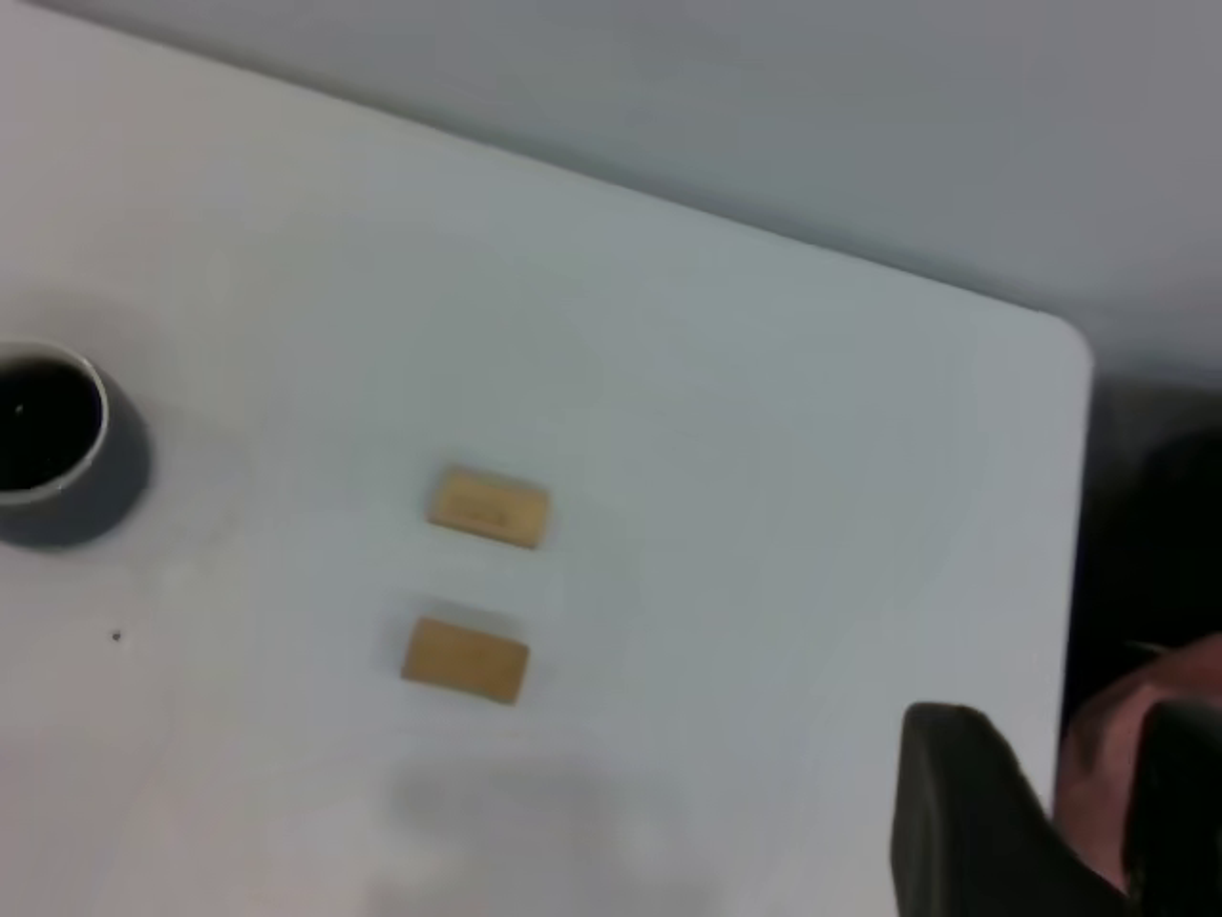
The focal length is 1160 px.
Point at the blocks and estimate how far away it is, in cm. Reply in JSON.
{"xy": [463, 656], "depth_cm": 59.3}
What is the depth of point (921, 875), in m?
0.095
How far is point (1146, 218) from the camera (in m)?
0.653
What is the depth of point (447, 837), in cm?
59.4
